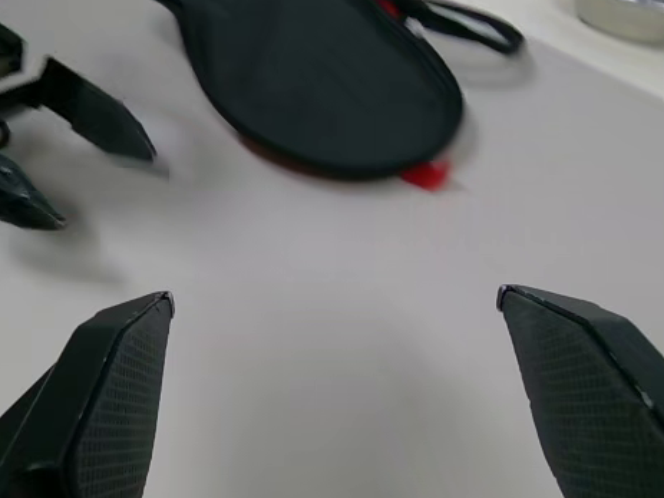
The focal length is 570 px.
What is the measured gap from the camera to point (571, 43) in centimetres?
53.7

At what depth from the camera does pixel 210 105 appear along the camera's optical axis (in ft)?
1.22

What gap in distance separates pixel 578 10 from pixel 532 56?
0.14 meters

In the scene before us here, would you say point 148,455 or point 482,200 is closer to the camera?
point 148,455

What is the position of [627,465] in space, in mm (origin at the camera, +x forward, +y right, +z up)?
(70, 35, -26)

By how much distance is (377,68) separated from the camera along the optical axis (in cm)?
39.1

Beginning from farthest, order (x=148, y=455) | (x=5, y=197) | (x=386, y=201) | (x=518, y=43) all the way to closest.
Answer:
(x=518, y=43)
(x=386, y=201)
(x=5, y=197)
(x=148, y=455)

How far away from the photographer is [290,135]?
332 mm

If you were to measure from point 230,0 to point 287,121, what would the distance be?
12.7cm

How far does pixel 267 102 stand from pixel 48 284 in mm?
174

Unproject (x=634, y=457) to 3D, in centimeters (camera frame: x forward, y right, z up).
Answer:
(6.9, 3.5, -2.4)

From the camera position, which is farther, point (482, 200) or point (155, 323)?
point (482, 200)

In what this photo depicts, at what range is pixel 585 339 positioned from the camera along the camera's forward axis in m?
0.08

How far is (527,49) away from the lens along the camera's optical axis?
50.8 centimetres

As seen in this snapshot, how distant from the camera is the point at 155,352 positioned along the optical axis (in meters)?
0.09

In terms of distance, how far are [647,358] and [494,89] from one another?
400mm

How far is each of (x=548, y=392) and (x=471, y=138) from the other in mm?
313

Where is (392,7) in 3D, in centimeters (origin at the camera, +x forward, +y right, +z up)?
(48.0, 4.9, 20.1)

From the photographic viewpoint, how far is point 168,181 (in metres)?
0.30

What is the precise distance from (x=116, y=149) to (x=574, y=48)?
1.413 ft

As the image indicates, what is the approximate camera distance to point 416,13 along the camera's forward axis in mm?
481

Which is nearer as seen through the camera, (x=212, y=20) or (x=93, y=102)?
(x=93, y=102)

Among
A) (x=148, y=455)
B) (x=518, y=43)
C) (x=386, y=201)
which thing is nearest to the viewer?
(x=148, y=455)
